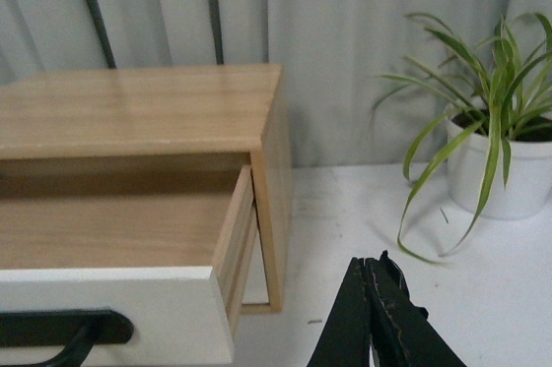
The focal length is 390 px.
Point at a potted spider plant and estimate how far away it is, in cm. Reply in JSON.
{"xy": [524, 148], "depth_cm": 49.3}
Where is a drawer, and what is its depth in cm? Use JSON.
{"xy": [152, 245], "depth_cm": 34.1}
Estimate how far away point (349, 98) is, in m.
0.654
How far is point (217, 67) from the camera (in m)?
0.558
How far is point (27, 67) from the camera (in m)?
0.599
